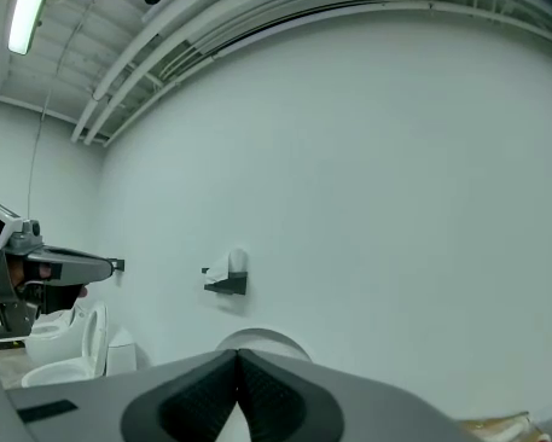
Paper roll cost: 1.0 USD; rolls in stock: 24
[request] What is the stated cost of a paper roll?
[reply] 1.0 USD
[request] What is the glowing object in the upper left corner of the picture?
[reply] A ceiling light
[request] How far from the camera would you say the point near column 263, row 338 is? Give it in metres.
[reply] 0.441
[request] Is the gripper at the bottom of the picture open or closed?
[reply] The gripper appears to be closed.
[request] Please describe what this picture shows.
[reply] The picture shows a white-walled restroom with a toilet at the left, a dark wall-mounted holder with white paper, exposed pipes along the ceiling, and a gripper in the foreground, with another handheld device visible at the left edge.
